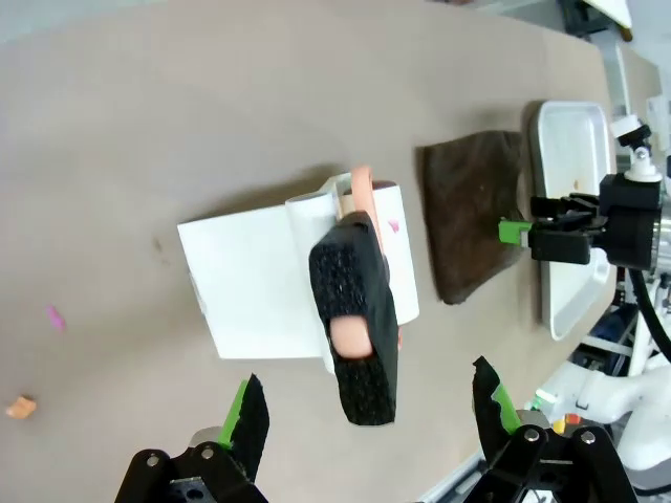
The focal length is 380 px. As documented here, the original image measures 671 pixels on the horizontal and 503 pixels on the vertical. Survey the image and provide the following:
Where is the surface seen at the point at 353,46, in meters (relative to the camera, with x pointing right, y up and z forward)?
(0.016, 0.181, 0.294)

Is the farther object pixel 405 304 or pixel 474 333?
pixel 474 333

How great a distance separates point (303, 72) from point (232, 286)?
17.2 centimetres

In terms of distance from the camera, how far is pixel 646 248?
263mm

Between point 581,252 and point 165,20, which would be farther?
point 581,252

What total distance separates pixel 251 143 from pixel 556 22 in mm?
3398

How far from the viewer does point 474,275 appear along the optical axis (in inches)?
15.62

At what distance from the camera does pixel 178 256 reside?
0.246m

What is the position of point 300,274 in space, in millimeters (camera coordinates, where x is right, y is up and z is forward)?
(-21, -10, 225)

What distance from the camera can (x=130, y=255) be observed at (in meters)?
0.228

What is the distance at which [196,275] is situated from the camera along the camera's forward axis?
249 millimetres

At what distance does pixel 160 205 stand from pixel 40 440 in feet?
0.670

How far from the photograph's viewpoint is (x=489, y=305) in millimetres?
444

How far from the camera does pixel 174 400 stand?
25.5cm

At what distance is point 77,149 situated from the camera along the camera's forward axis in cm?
19.8

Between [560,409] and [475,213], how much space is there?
0.703 meters

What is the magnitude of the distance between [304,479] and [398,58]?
0.417 m

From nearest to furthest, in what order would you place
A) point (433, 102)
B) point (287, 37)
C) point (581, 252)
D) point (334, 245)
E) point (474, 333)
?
point (334, 245) → point (287, 37) → point (581, 252) → point (433, 102) → point (474, 333)

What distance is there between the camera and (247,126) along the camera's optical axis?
25.8cm

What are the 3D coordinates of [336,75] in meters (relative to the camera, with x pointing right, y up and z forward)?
(0.000, 0.149, 0.290)

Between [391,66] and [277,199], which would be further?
[391,66]

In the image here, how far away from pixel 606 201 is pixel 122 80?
41.0 centimetres

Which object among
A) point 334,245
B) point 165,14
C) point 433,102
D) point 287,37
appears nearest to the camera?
point 334,245
